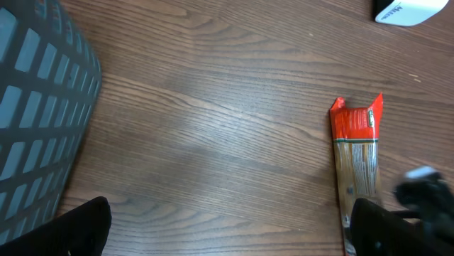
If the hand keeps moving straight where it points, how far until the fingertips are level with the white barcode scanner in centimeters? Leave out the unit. 34.2
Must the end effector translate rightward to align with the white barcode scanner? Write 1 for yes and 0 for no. 1
